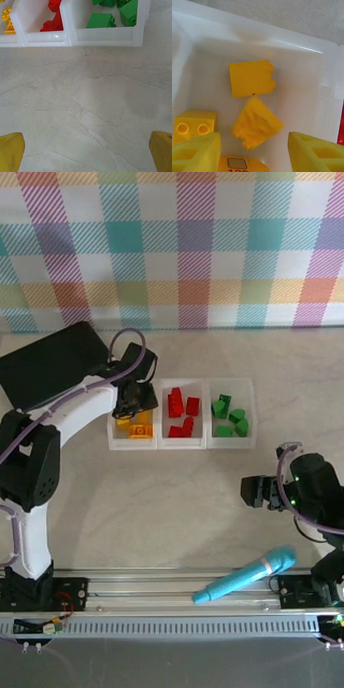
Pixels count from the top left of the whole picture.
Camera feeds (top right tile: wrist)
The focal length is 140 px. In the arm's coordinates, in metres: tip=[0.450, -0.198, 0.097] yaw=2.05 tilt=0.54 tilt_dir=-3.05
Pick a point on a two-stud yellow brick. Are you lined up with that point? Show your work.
Two-stud yellow brick: at (194, 125)
Spot straight below the gripper: (240, 119)
Error right in the picture ≈ -0.044 m
Error up in the picture ≈ 0.005 m (measured parallel to the ground, though from here the point appears below the landing spot)
Picture right, in the arm's axes = (cos(yaw), sin(yaw)) = (cos(2.05), sin(2.05)) = (-0.461, 0.887)
Picture up, in the arm's axes = (-sin(yaw), cos(yaw)) = (-0.887, -0.461)
Move = error right × picture right + error up × picture up = -0.044 × (-0.461, 0.887) + 0.005 × (-0.887, -0.461) = (0.016, -0.041) m
Target = tip + move = (0.450, -0.198) + (0.016, -0.041) = (0.466, -0.239) m
Distance to move = √(0.016² + (-0.041)²) = 0.044 m
Lined up (within 0.02 m)? 0.044 ≥ 0.02, so no
